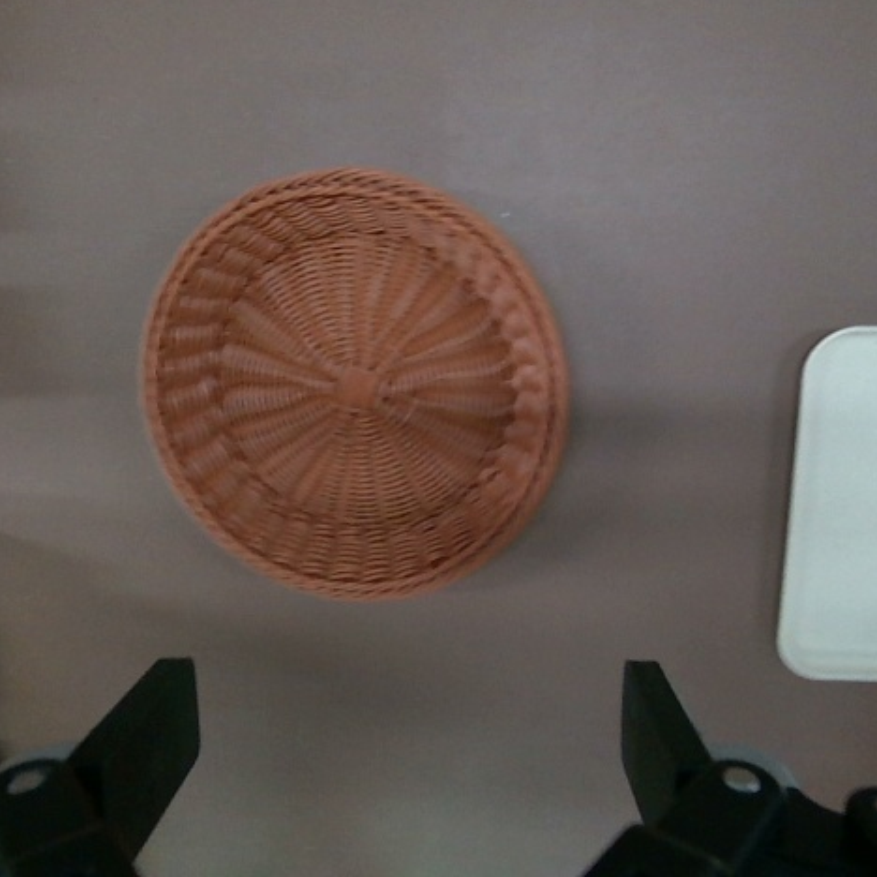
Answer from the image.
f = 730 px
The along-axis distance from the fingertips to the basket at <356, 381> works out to 0.379 meters.
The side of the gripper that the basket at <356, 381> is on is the left.
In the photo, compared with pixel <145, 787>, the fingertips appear higher.
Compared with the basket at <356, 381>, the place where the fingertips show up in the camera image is lower.
